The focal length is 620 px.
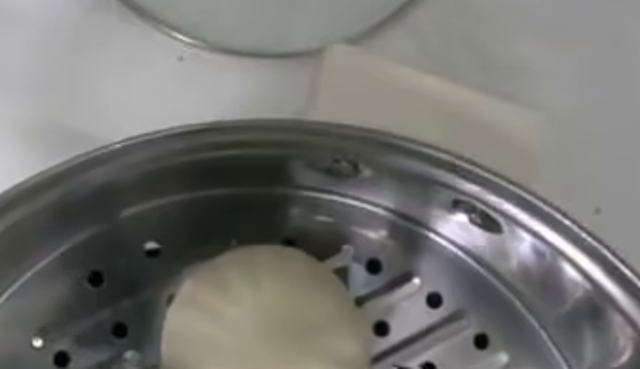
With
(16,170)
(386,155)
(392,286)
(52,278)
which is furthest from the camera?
(16,170)

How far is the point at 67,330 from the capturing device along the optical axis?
0.232 meters

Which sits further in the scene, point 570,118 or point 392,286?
point 570,118

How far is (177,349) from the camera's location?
0.204 meters

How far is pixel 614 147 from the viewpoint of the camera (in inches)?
17.57

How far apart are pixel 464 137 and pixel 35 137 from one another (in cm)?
28.2

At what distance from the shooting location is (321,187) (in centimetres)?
23.3

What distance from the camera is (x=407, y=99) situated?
42.9 cm

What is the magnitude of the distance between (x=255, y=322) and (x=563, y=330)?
0.359 feet

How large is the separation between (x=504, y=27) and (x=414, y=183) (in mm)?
283

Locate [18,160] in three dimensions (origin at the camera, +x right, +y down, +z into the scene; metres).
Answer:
(-0.194, -0.016, 0.383)

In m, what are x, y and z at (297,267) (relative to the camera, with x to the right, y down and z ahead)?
(-0.008, 0.029, 0.217)

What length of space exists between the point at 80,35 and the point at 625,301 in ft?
1.164

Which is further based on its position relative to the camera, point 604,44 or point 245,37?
point 604,44

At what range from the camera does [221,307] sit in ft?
0.666

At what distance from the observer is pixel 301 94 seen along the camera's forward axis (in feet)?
1.375

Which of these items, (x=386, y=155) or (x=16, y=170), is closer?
(x=386, y=155)

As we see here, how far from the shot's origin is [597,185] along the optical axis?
0.439 metres

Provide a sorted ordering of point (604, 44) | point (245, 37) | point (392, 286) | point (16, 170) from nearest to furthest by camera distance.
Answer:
point (392, 286) < point (16, 170) < point (245, 37) < point (604, 44)

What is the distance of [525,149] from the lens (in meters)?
0.435

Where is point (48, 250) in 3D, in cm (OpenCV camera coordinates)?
(-10.1, 2.4, 22.0)

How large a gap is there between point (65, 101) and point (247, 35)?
0.419 feet

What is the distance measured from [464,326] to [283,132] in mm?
119
